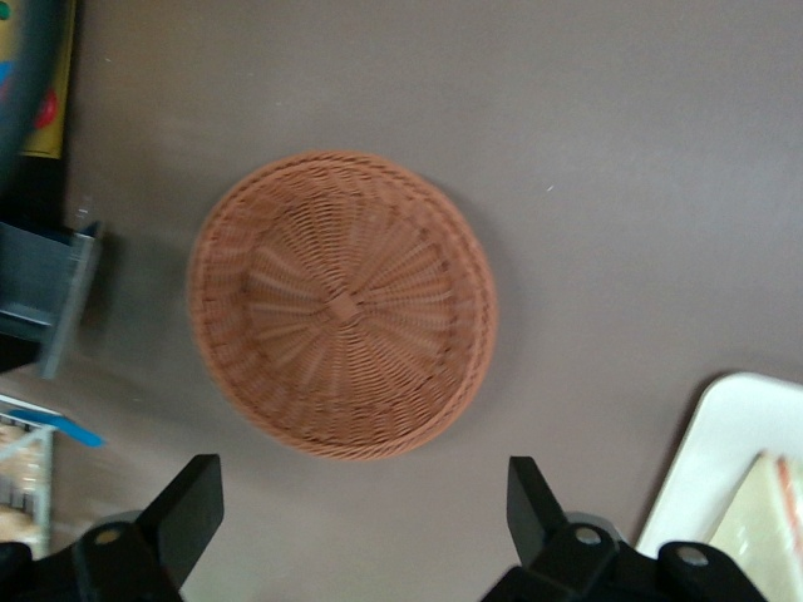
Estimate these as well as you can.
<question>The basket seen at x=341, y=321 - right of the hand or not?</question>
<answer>no</answer>
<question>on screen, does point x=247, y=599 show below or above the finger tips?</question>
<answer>below</answer>
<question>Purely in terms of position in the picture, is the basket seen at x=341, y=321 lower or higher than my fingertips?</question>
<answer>higher</answer>
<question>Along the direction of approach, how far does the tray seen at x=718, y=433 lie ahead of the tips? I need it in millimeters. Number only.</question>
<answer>281</answer>
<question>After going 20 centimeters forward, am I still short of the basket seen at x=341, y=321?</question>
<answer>yes</answer>
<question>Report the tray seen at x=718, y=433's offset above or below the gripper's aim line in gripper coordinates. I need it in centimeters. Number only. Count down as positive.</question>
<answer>11.6</answer>
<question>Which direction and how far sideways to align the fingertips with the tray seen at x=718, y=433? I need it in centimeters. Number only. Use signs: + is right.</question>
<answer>31.3</answer>
